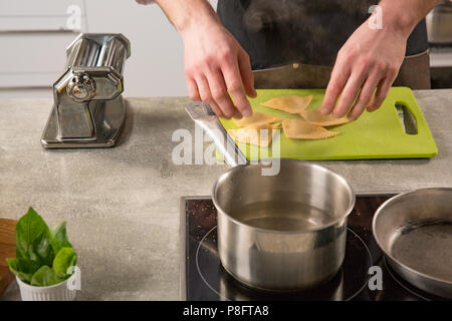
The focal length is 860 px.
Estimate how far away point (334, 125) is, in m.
1.470
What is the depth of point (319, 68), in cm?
167.9
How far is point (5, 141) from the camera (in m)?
1.443
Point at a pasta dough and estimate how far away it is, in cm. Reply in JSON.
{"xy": [305, 130], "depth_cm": 143.7}
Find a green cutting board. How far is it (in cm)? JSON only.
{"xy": [353, 133], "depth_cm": 144.5}
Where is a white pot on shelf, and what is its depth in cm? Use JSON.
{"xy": [50, 290], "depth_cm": 105.4}
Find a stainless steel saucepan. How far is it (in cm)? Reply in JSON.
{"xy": [276, 217], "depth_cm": 117.6}
